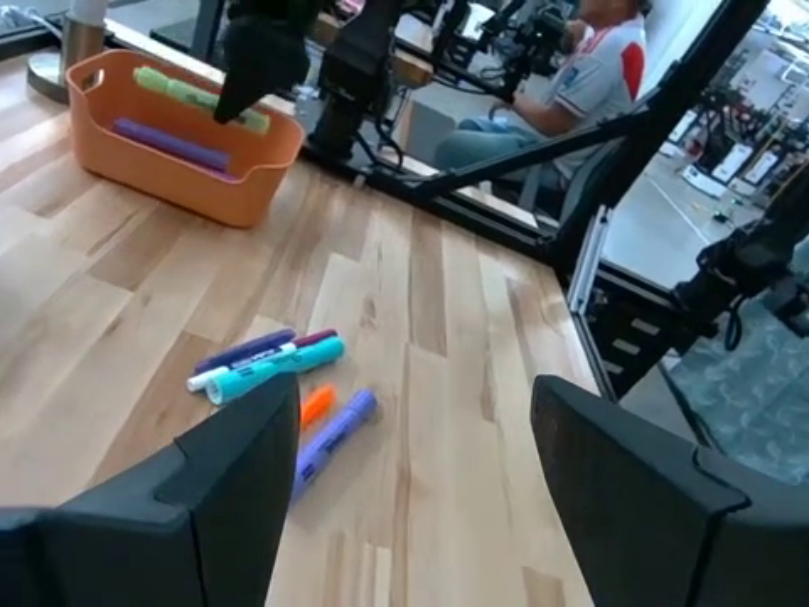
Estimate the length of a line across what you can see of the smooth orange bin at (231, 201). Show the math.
Actual size ~ 18.9 cm
Opposite edges: (69, 93), (282, 177)
Size in pixels = sqrt((282 - 69)**2 + (177 - 93)**2) = 229 px
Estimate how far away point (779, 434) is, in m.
2.23
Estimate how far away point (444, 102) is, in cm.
356.7
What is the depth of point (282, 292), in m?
0.49
